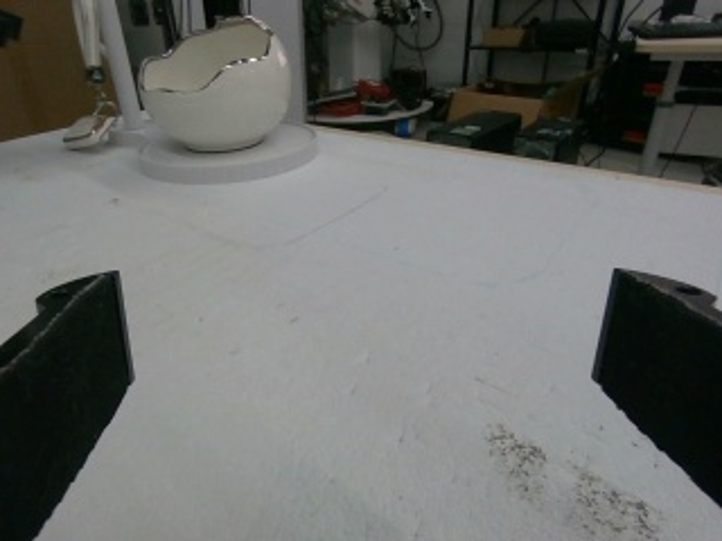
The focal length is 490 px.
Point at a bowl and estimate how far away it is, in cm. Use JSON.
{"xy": [217, 84], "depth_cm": 38.1}
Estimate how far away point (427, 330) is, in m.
0.21
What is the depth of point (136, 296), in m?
0.25
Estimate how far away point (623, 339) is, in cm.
8.7
